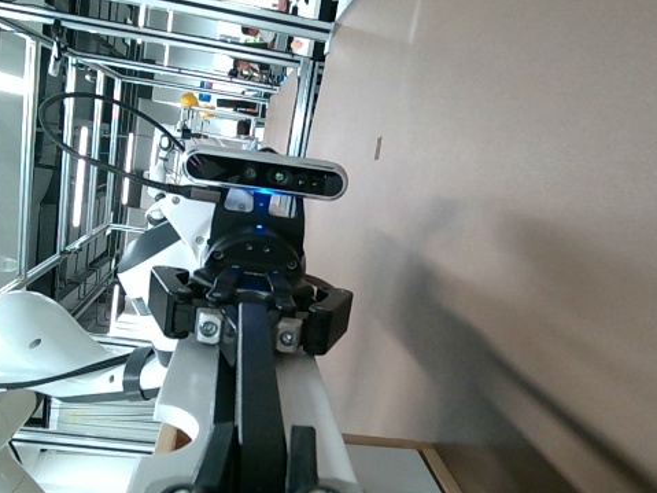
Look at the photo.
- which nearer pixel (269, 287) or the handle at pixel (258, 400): The handle at pixel (258, 400).
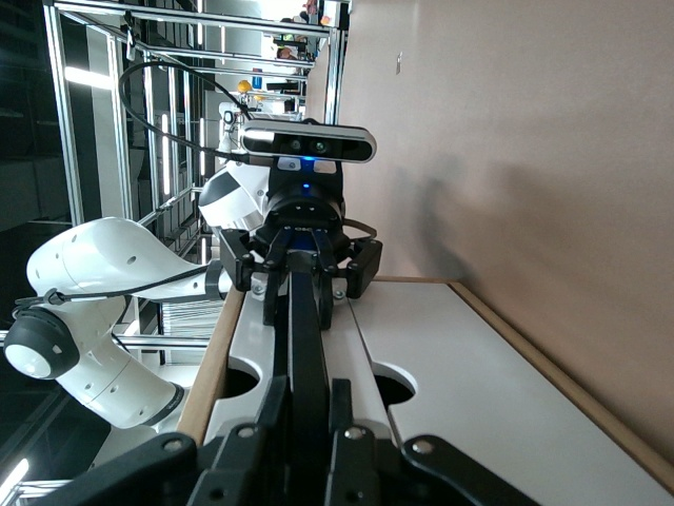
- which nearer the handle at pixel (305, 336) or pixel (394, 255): The handle at pixel (305, 336).
